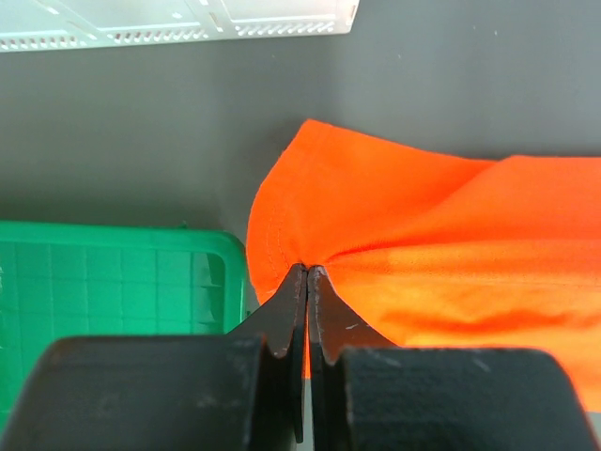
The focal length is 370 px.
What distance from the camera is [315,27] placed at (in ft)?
0.76

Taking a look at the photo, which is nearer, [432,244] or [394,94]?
[432,244]

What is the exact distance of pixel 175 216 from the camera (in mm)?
259

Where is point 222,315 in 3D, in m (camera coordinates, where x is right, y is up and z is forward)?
(-0.060, -0.065, 0.266)

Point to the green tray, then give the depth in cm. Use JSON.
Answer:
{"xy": [113, 272], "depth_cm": 26.2}

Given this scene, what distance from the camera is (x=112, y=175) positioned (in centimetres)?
25.5

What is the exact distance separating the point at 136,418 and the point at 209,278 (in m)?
0.24

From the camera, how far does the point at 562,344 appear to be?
0.25 m

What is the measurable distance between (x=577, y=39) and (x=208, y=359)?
31.1cm

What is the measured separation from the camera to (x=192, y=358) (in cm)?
3.3

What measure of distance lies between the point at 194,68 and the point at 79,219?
134 mm

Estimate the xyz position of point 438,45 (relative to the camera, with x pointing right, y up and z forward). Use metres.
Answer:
(0.088, 0.120, 0.242)

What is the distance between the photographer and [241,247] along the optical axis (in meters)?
0.20

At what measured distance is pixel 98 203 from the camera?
25.8 centimetres

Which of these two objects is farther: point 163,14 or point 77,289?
point 77,289

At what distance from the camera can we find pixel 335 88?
0.25m

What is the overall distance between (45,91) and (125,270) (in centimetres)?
13.4

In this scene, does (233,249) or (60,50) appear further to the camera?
(60,50)
